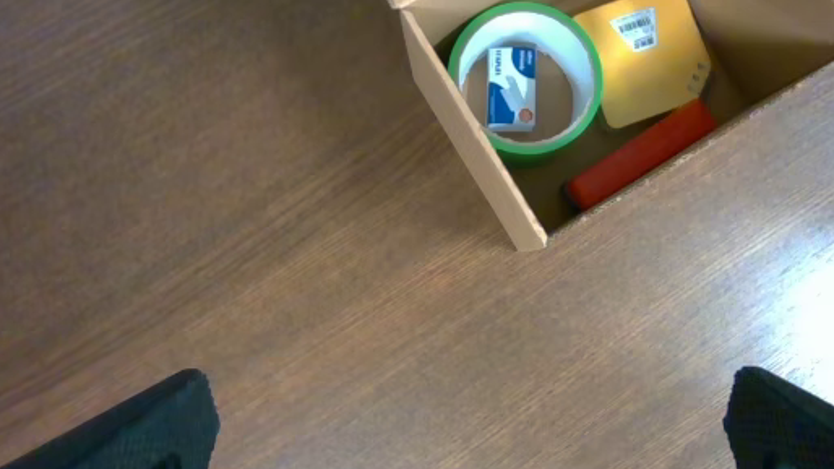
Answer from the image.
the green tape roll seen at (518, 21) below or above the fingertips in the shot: above
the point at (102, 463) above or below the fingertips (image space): below
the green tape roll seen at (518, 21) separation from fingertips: 0.264 m
